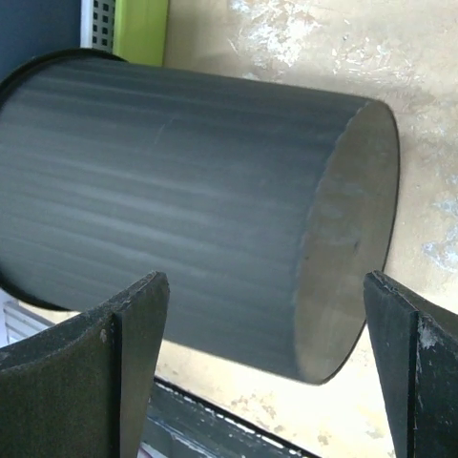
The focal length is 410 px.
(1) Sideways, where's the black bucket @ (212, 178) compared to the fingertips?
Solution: For the black bucket @ (212, 178): 1.1 inches left.
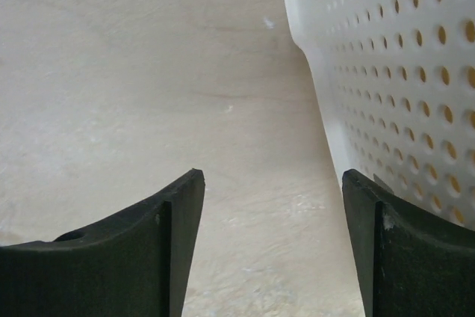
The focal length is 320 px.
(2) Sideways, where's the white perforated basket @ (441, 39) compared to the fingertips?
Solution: For the white perforated basket @ (441, 39): 1.9 inches right.
